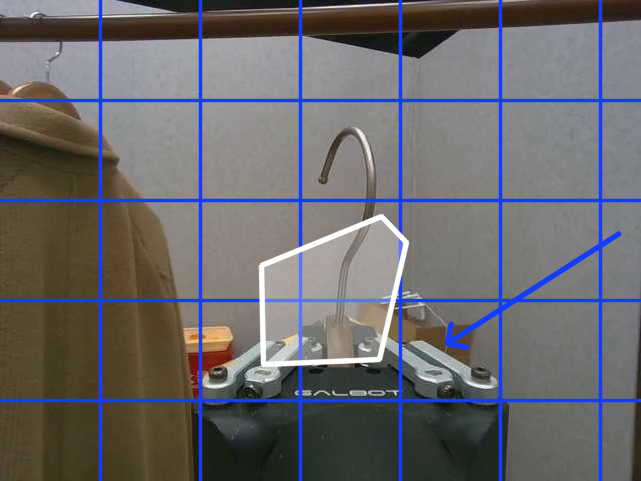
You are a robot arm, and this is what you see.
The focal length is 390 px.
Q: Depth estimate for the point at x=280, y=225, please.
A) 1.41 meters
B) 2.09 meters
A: B) 2.09 meters
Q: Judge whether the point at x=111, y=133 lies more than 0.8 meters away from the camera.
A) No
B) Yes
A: B) Yes
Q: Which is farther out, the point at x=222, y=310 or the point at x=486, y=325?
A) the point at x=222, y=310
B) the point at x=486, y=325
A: A) the point at x=222, y=310
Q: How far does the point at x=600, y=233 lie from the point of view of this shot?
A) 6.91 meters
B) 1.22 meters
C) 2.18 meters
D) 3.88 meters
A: B) 1.22 meters
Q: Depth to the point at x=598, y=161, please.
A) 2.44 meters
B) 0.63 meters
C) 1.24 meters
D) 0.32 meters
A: C) 1.24 meters
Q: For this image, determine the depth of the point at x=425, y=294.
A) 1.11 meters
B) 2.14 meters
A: B) 2.14 meters
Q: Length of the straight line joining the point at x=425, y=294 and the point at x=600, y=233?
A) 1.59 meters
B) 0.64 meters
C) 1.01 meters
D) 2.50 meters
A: C) 1.01 meters
